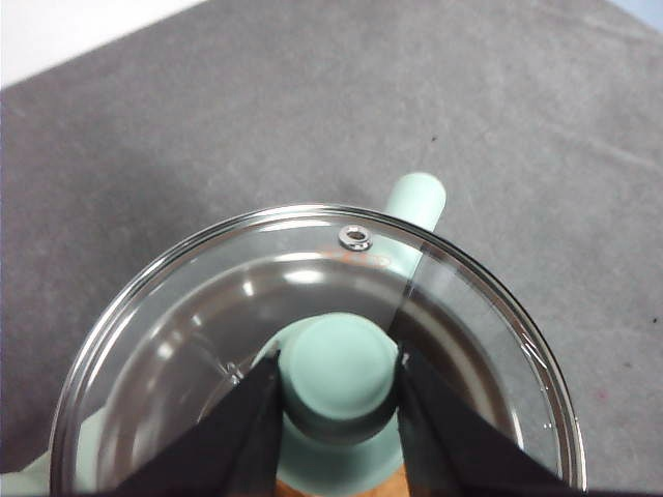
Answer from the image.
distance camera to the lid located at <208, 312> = 0.178 meters
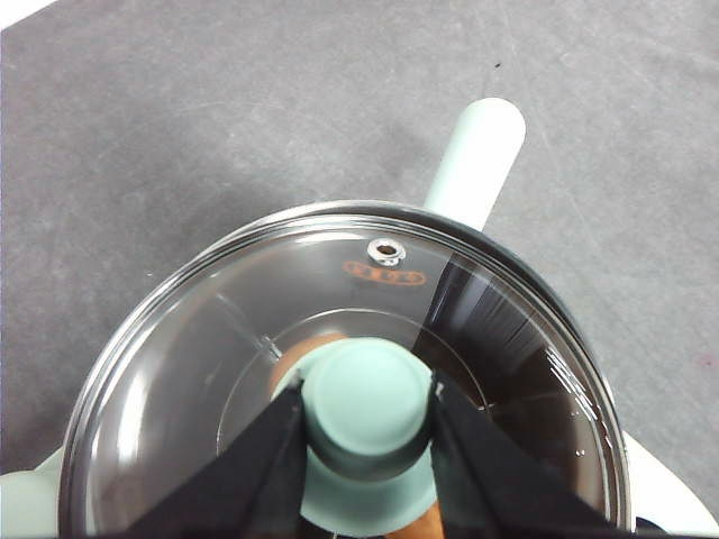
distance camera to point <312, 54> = 0.395 meters
